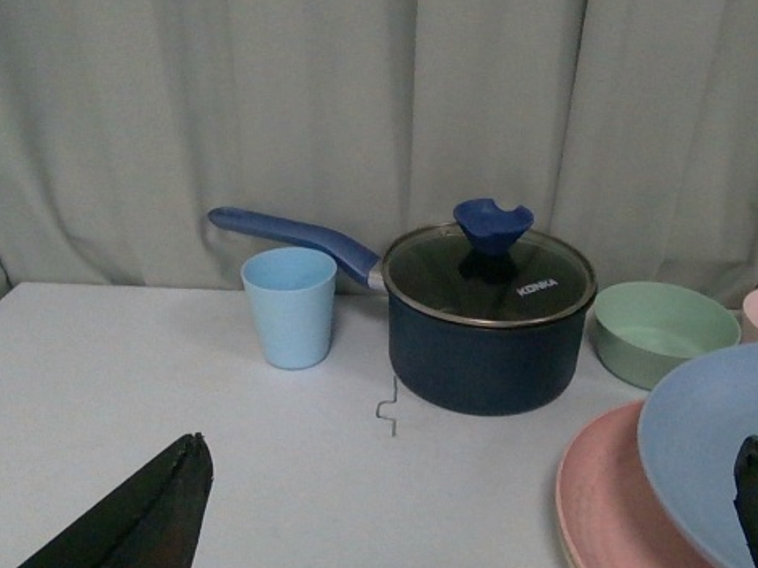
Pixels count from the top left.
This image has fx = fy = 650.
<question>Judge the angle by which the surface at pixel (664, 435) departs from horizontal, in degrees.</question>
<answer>45°.</answer>
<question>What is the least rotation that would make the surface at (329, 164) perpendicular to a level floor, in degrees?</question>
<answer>5°.</answer>
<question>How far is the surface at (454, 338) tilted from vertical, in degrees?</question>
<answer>7°.</answer>
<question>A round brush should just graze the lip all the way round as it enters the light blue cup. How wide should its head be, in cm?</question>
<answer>6.9 centimeters.</answer>
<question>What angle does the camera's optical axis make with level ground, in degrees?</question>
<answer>29°.</answer>
